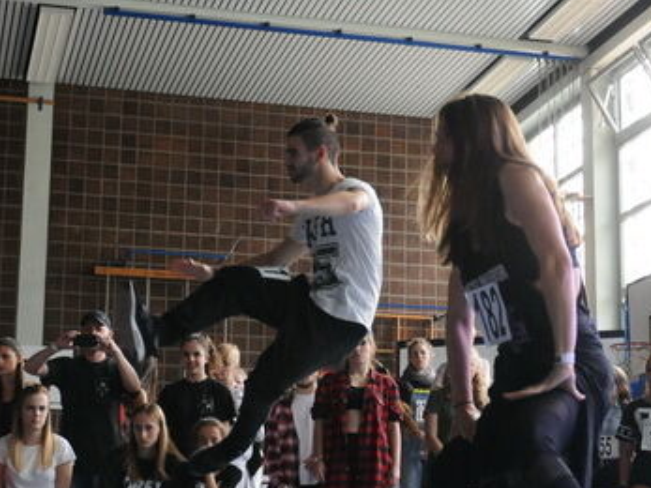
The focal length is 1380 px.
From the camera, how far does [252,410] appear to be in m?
4.59

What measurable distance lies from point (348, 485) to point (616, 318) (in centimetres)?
951

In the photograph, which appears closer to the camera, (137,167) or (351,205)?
(351,205)

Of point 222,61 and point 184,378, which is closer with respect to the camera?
point 184,378

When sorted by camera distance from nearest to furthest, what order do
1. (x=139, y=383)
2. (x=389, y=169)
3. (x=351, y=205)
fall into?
(x=351, y=205) < (x=139, y=383) < (x=389, y=169)

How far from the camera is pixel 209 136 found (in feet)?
58.3

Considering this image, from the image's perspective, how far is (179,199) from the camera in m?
17.4

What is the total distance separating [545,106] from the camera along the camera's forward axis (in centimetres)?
1752

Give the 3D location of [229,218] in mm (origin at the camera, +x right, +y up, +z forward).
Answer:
(-1203, 317, 17511)

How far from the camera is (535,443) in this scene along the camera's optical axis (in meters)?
3.33

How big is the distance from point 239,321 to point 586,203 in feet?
14.5

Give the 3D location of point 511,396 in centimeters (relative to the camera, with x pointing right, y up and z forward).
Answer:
(46, -38, 344)

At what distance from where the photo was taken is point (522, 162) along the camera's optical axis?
3.64m

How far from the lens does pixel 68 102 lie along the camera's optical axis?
17.4 m

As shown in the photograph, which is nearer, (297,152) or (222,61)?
(297,152)

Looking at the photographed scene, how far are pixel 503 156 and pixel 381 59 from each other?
13.1 meters

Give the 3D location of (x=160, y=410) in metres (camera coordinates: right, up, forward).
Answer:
(-0.93, -0.94, 7.83)

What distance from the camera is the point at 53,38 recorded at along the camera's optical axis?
1580 centimetres

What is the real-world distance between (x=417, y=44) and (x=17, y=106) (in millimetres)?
5089

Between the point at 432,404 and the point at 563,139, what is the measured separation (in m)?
9.48

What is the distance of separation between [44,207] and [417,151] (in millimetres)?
4995

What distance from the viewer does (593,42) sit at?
52.2 feet

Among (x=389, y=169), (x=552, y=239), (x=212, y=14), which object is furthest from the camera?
(x=389, y=169)
